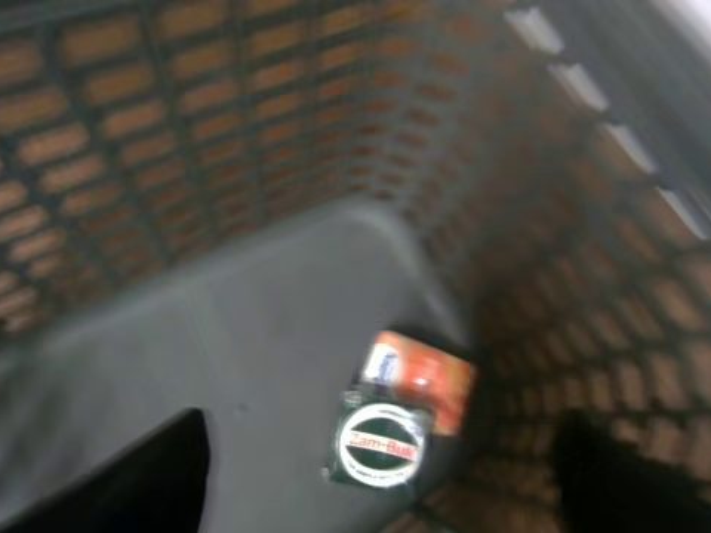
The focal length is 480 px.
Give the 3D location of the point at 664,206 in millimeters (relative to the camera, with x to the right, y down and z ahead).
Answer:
(136, -26, 204)

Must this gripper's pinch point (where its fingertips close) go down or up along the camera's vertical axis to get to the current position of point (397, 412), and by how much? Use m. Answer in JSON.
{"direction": "down", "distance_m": 0.062}

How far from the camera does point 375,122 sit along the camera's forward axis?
0.315 meters

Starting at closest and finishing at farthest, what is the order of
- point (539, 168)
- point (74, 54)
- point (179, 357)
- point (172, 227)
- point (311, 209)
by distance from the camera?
point (74, 54) < point (539, 168) < point (172, 227) < point (179, 357) < point (311, 209)

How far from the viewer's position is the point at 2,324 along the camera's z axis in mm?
314

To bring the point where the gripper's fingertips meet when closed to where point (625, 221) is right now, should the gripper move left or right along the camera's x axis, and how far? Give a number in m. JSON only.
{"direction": "right", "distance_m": 0.125}

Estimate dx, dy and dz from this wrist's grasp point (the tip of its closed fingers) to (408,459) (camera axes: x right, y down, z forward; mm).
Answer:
(31, 93, 219)

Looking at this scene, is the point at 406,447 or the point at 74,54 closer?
the point at 74,54

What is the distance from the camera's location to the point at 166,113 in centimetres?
22.7

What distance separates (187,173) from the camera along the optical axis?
10.83 inches

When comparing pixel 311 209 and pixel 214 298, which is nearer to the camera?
pixel 214 298

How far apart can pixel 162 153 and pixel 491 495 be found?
0.280 m

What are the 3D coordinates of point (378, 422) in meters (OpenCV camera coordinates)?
(0.015, 0.102, 0.315)

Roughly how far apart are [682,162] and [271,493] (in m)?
0.304

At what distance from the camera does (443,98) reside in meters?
0.280

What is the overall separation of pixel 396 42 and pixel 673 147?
0.145 metres

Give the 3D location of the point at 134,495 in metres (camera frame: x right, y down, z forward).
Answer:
(-0.032, 0.033, 0.071)

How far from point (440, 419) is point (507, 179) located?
6.68 inches

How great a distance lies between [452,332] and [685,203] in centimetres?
20.9

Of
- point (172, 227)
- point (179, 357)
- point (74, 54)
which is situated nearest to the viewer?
point (74, 54)

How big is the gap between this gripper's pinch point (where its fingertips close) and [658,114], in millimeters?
184

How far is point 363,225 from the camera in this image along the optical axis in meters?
0.406

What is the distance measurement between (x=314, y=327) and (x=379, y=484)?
12.0 centimetres

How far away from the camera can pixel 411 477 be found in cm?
31.4

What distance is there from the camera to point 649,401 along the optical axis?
0.231 m

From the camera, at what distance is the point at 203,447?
9.6 centimetres

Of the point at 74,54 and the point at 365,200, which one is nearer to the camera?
the point at 74,54
